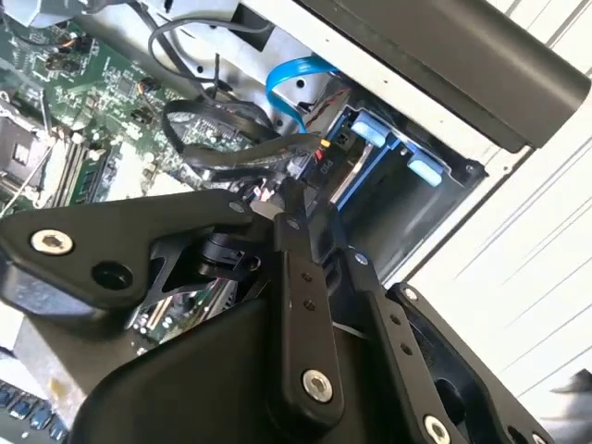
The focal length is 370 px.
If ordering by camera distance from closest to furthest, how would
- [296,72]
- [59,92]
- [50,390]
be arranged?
1. [50,390]
2. [296,72]
3. [59,92]

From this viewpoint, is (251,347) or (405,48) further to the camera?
(405,48)

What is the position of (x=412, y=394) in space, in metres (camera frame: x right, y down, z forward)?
(0.023, 0.034, 0.071)

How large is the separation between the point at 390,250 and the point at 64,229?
172mm

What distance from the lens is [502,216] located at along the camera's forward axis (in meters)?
0.325

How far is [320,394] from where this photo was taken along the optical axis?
0.210 ft

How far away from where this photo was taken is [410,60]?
0.459 feet

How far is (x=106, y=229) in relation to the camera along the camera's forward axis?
7.8 cm

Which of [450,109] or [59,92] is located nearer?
[450,109]

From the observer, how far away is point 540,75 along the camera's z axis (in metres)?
0.138

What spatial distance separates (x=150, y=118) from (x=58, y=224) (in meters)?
0.283

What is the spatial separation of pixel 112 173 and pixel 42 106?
3.31 inches

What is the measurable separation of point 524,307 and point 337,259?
32.4cm

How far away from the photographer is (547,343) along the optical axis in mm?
371

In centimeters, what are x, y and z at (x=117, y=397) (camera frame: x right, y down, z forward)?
(-2.7, 2.7, 5.6)

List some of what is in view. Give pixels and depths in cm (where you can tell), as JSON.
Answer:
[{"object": "blue carrier", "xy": [379, 137], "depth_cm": 16.3}, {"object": "flat blue cable", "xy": [276, 80]}, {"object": "small black wire connector", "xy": [320, 169]}]

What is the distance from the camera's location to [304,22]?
5.56 inches

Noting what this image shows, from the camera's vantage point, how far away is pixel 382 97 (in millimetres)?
147
